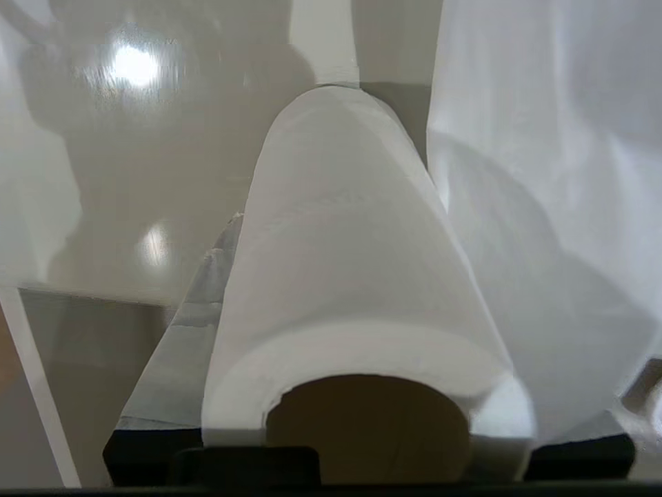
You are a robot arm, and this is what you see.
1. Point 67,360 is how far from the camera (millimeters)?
317
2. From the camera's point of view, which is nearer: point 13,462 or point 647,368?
point 647,368
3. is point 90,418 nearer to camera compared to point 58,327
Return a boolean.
False
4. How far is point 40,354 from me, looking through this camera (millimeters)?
283
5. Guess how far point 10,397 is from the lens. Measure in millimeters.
936
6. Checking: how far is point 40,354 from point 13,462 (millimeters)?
701
